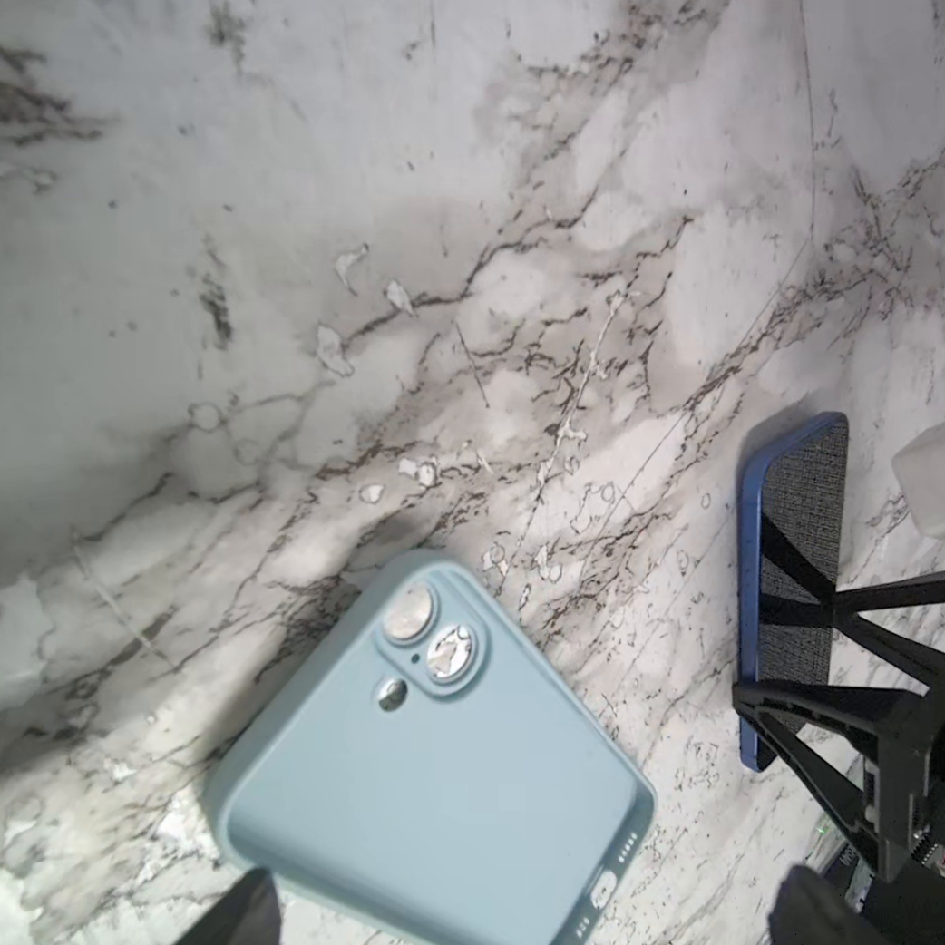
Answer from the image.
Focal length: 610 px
Which way should the phone located at (791, 526) slide to reach the nearer side edge of the photo, left or right?
a) left
b) right
b
Which direction, left or right, do you sweep the phone located at (791, 526) to get it closer to the gripper, as the camera sees it?
a) right
b) left
b
